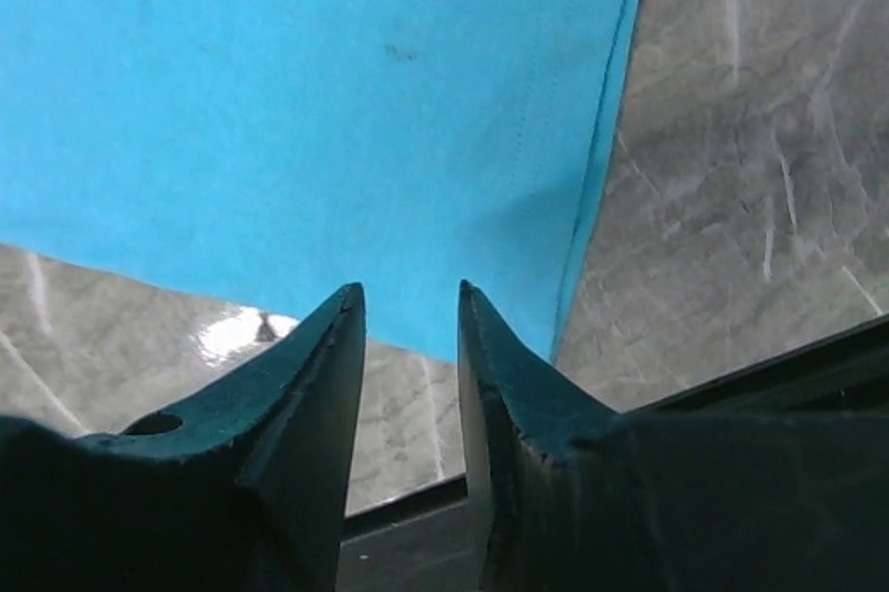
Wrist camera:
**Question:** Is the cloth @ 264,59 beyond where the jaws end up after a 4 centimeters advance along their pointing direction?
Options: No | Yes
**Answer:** Yes

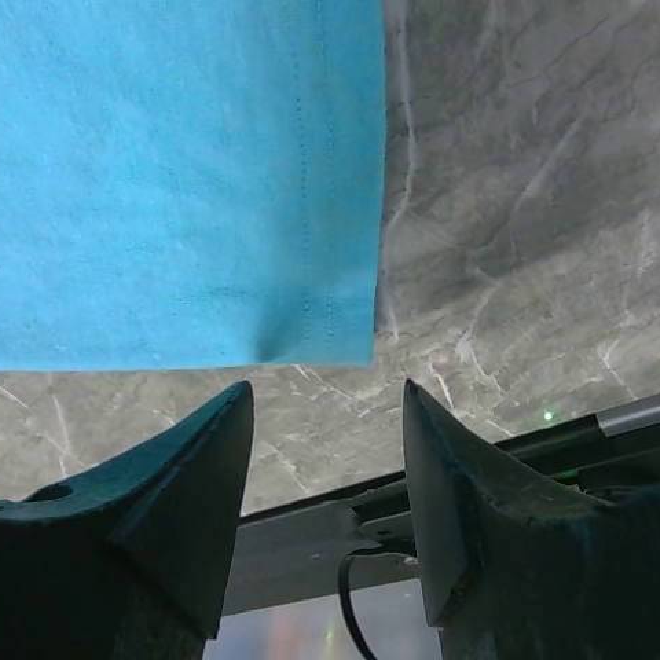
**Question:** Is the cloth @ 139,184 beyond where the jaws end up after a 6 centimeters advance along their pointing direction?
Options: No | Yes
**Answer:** No

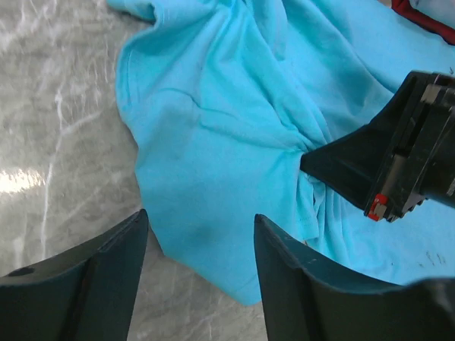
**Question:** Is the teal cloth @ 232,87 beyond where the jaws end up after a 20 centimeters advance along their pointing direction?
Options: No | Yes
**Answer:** No

